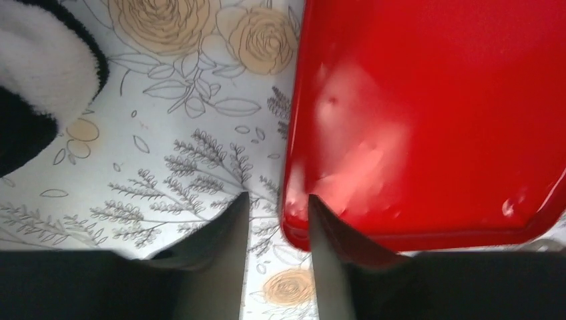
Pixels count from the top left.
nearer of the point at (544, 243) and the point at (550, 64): The point at (550, 64).
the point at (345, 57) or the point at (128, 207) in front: The point at (345, 57).
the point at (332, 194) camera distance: 16.1 centimetres.
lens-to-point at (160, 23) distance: 10.8 centimetres.
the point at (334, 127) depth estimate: 14.1 centimetres.
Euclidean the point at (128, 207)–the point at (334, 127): 11.2 centimetres.
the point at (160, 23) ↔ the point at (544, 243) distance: 28.9 centimetres.
